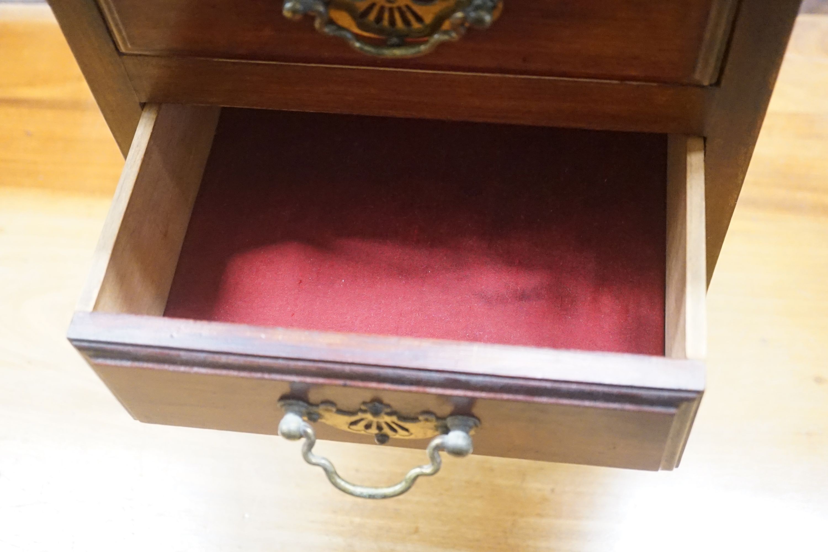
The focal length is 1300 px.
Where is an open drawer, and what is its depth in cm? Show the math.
Pixel: (406, 283)
Edges: (93, 263), (700, 303)
Apparent size = sqrt((700 - 93)^2 + (303 - 263)^2) = 608 px
True size: about 28.9 cm
Depth = focal length * true size / apparent size = 1300 * 28.9 / 608 = 61.8 cm
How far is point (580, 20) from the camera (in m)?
0.506
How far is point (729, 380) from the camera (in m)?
0.717
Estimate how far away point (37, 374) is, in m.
0.732
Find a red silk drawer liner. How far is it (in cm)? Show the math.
Pixel: (430, 229)
Edges: (194, 221), (661, 242)
Apparent size = sqrt((661 - 194)^2 + (242 - 221)^2) = 467 px
True size: about 23.2 cm
Depth = focal length * true size / apparent size = 1300 * 23.2 / 467 = 64.6 cm
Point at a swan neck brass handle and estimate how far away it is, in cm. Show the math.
Pixel: (433, 450)
Edges: (279, 434), (469, 453)
Apparent size = sqrt((469 - 279)^2 + (453 - 434)^2) = 191 px
True size: about 7.7 cm
Depth = focal length * true size / apparent size = 1300 * 7.7 / 191 = 52.4 cm
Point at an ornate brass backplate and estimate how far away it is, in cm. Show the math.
Pixel: (370, 420)
Edges: (279, 404), (471, 432)
Apparent size = sqrt((471 - 279)^2 + (432 - 404)^2) = 194 px
True size: about 8.0 cm
Depth = focal length * true size / apparent size = 1300 * 8.0 / 194 = 53.6 cm
